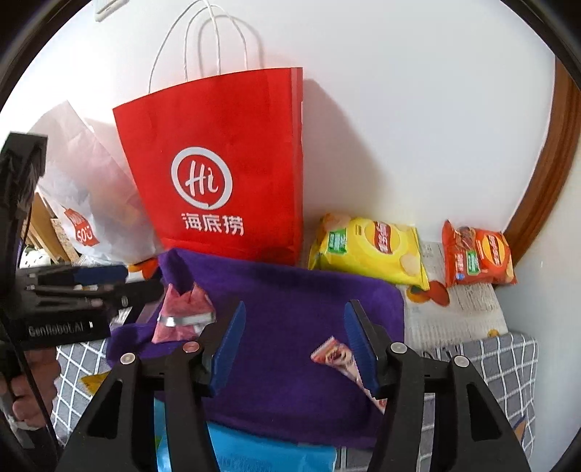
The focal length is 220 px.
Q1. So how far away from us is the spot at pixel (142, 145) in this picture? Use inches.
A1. Approximately 8.1 inches.

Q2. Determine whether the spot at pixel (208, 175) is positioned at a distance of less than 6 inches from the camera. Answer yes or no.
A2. no

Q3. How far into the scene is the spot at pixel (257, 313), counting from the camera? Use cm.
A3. The camera is 28.2 centimetres from the spot at pixel (257, 313).

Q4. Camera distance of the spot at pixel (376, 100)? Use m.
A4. Its depth is about 0.238 metres.

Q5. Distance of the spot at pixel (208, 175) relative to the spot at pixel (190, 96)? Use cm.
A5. That's roughly 9.5 centimetres.

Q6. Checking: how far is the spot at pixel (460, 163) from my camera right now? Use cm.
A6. The camera is 27.3 centimetres from the spot at pixel (460, 163).

